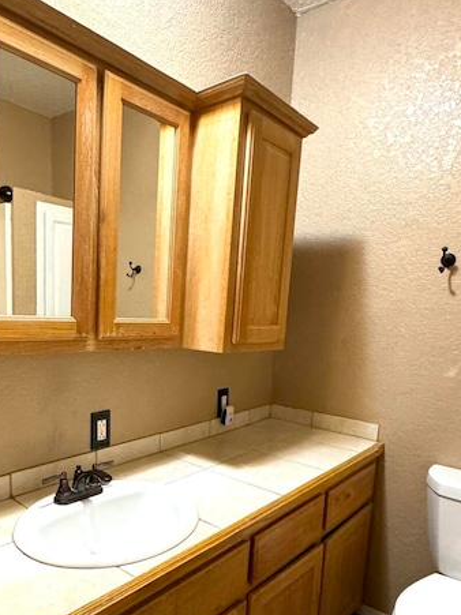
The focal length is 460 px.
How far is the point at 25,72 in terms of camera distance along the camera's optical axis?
3.64ft

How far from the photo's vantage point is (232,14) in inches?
76.6

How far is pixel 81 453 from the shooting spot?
1364 millimetres

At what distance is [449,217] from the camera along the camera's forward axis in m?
1.89

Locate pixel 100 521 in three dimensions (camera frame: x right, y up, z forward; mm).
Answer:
(-369, -608, 1179)

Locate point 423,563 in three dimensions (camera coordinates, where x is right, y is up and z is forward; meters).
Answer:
(0.78, -1.06, 1.85)

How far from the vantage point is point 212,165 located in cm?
152

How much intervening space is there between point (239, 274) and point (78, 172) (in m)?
0.58

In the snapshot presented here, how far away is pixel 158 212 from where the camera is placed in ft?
4.88

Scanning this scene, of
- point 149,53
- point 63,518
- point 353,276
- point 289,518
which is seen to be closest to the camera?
point 63,518

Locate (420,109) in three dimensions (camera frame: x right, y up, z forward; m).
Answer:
(0.68, 0.71, 1.98)

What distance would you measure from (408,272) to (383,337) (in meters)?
0.27

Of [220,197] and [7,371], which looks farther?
[220,197]

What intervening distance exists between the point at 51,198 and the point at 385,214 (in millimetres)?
1363

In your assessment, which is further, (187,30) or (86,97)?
(187,30)

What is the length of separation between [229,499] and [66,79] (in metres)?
1.18

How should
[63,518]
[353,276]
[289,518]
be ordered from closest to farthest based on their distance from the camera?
[63,518], [289,518], [353,276]

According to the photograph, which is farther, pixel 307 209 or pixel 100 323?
pixel 307 209

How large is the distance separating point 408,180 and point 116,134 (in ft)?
3.95

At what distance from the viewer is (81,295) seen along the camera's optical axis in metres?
1.20

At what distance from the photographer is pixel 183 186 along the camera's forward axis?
1.54 metres

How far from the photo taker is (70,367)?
1.34 m

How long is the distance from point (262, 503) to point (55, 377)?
708mm
